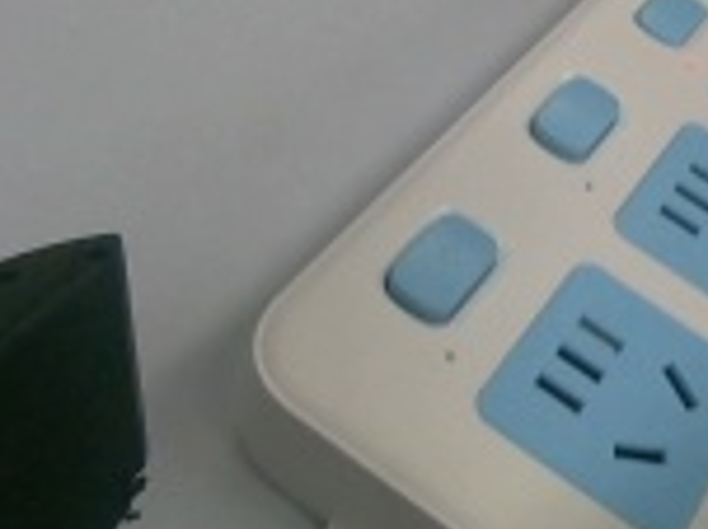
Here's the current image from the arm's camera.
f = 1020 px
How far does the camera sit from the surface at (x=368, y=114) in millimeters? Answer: 213 millimeters.
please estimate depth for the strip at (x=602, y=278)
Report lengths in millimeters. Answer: 160 millimeters.
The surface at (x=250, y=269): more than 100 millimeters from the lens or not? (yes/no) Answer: Yes.
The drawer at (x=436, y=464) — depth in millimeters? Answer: Not in frame.
